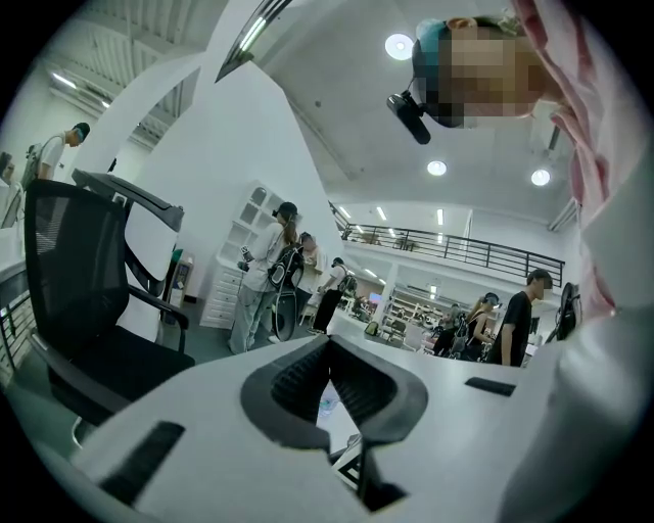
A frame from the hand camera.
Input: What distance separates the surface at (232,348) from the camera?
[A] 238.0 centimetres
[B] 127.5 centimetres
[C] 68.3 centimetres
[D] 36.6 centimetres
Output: B
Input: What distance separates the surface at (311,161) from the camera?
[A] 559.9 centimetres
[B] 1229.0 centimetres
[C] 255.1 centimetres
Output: C
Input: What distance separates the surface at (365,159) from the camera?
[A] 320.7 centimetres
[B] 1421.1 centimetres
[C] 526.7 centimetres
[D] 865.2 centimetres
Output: C
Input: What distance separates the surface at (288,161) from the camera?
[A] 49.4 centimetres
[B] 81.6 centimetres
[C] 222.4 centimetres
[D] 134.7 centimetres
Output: C
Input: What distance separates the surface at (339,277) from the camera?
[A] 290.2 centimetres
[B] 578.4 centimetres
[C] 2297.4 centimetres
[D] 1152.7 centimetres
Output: A
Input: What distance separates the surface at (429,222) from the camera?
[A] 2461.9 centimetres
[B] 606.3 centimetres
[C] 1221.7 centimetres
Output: B
